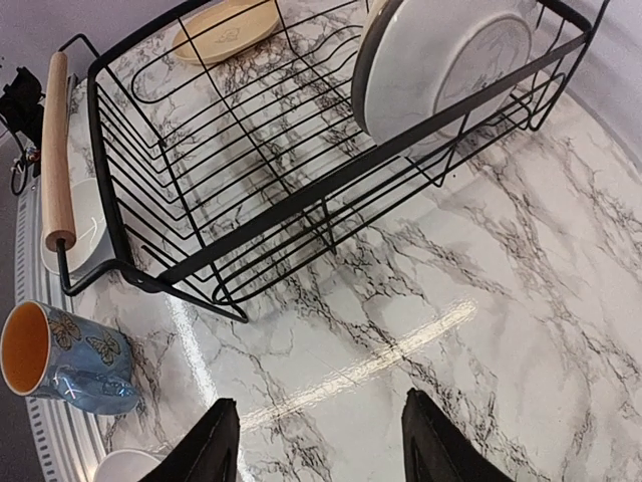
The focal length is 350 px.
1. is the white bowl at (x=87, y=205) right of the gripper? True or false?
false
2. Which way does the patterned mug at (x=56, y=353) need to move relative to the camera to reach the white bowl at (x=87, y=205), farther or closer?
farther
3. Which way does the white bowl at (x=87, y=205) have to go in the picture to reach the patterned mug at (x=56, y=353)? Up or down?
down
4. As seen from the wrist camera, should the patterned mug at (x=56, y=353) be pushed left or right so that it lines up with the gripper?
right
